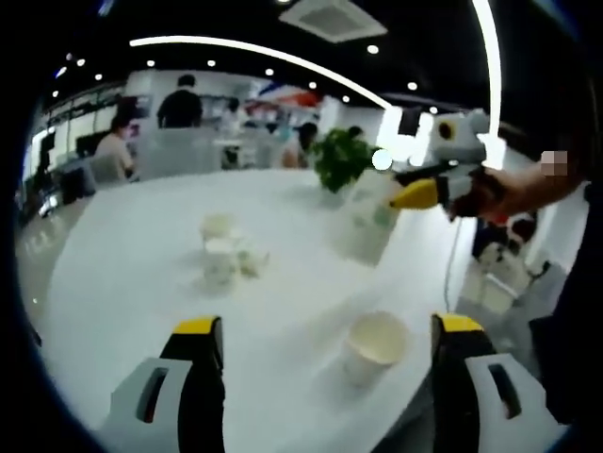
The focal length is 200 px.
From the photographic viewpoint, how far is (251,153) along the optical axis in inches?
97.62

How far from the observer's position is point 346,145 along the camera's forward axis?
2.300ft

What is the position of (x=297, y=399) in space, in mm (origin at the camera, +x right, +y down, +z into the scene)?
(-32, 203, 179)

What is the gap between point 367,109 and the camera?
492.9cm

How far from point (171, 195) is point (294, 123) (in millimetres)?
5088

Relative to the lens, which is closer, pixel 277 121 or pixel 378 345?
pixel 378 345

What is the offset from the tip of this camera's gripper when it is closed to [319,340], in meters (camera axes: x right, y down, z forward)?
(-0.003, 0.111, 0.147)

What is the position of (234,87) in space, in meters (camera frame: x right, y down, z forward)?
(-2.130, -3.455, 3.519)

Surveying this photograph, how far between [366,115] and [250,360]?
239.94 inches

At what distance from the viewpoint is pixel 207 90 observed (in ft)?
10.403

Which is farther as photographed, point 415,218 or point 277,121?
point 277,121

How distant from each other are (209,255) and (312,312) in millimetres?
191

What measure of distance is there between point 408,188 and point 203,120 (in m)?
4.960

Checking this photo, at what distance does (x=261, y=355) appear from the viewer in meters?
0.227

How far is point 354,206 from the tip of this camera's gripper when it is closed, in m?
0.105

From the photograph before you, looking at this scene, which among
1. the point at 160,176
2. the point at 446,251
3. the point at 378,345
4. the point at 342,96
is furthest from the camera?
the point at 342,96

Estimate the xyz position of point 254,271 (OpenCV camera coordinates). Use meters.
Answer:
(-0.128, 0.073, 0.357)

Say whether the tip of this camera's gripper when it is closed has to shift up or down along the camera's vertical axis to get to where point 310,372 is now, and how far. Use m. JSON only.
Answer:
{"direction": "down", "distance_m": 0.135}

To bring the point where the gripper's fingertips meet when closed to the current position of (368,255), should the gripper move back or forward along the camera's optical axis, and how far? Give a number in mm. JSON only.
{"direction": "forward", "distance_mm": 69}

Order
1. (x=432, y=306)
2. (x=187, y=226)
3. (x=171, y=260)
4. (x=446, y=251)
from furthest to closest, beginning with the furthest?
1. (x=446, y=251)
2. (x=187, y=226)
3. (x=432, y=306)
4. (x=171, y=260)

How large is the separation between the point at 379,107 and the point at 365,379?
6055 millimetres

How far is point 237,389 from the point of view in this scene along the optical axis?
0.562 feet

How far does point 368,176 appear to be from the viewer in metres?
0.190

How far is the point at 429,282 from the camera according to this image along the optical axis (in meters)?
0.460

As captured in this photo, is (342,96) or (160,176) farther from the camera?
(342,96)

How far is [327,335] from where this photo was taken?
0.282m

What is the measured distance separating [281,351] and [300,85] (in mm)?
5939
